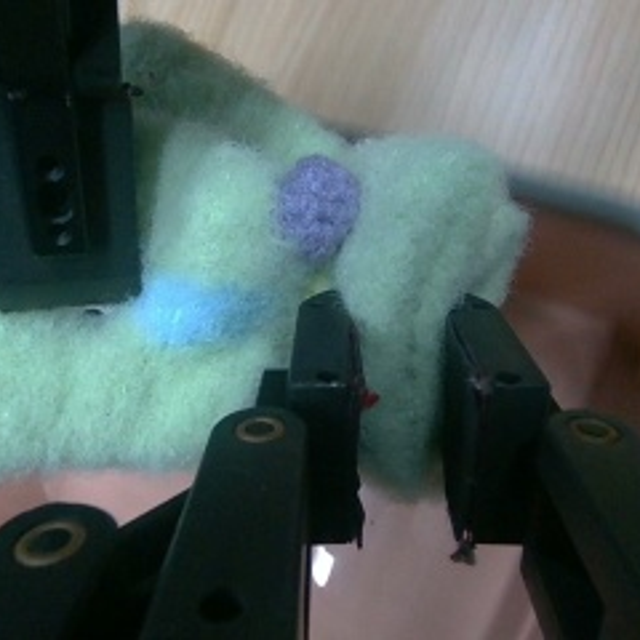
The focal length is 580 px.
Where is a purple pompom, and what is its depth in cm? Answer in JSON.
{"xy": [316, 204], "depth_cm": 9.7}
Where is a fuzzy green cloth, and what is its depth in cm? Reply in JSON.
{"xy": [214, 252], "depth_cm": 9.5}
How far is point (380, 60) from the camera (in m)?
0.253
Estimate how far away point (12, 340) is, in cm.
9.3
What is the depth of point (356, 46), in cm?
26.1
